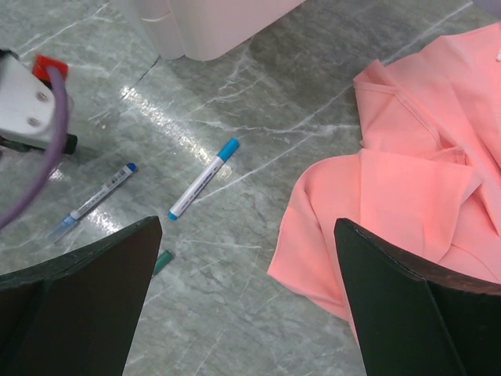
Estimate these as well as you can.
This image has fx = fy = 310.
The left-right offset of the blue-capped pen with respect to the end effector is 2.3 inches to the left.
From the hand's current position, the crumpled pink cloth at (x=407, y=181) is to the right.
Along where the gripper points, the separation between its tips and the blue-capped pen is 6.4 inches.
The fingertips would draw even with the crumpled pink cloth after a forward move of 5.6 inches.
